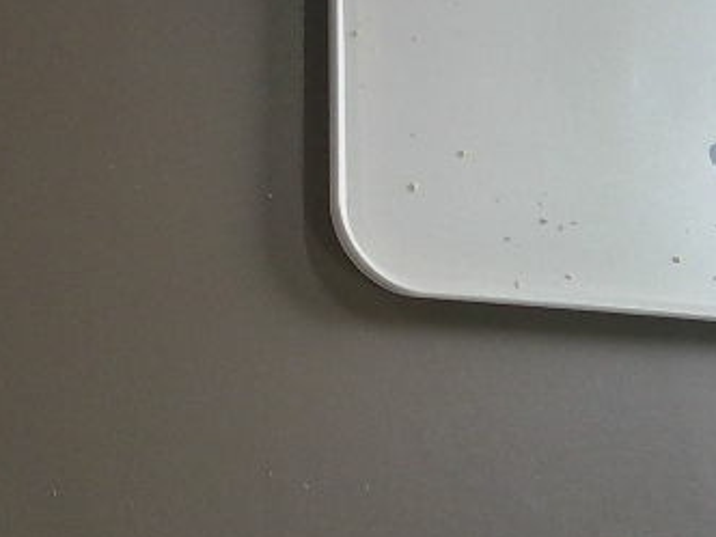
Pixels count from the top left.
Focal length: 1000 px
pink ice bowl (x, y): Not visible
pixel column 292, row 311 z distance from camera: 35.8 centimetres
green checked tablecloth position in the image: Can't see any green checked tablecloth
